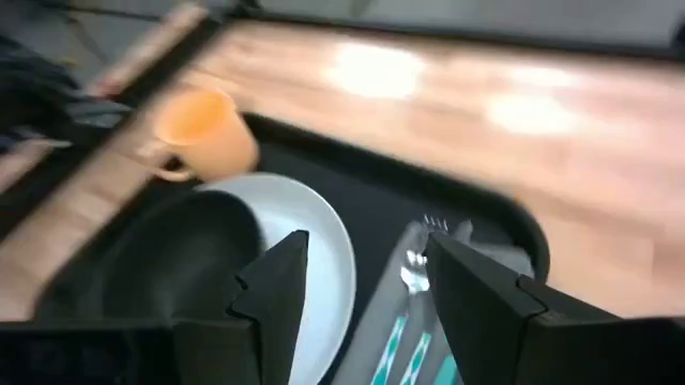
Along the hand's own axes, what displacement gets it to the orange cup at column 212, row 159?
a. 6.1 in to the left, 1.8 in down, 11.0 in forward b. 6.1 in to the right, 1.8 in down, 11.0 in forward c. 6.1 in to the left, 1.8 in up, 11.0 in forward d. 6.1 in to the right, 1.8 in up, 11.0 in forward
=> a
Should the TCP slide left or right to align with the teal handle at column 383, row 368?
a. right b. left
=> a
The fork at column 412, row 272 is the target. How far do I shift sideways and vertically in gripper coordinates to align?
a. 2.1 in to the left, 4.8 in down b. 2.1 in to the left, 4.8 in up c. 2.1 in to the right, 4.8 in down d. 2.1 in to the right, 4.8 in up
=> c
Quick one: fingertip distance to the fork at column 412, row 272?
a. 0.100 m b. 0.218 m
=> b
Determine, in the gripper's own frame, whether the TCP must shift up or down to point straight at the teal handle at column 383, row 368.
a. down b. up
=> a
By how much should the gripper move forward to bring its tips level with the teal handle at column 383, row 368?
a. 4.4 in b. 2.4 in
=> a
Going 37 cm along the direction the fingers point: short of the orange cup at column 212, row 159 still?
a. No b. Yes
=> a
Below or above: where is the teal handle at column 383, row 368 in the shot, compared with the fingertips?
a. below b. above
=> a
